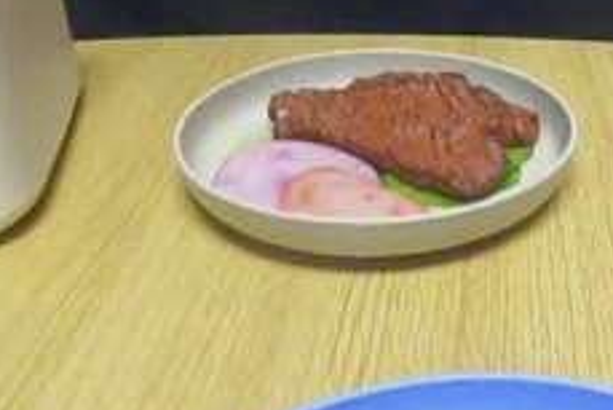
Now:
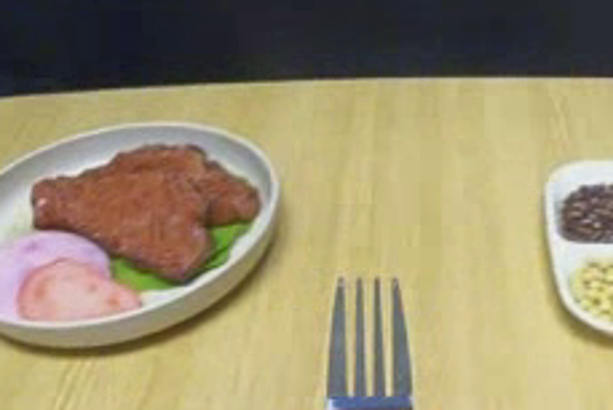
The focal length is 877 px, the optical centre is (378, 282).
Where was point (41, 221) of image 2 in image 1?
[284, 131]
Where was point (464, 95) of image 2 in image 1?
out of view
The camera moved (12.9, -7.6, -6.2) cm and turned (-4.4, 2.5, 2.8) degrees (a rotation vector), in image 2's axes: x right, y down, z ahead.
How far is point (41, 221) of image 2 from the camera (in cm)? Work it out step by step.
Match in image 1: (284, 131)
Lens distortion: too large to triangulate
Depth ≈ 49.5 cm
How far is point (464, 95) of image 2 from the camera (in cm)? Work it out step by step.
Match in image 1: out of view, so can't triangulate
Depth ≈ 63.7 cm
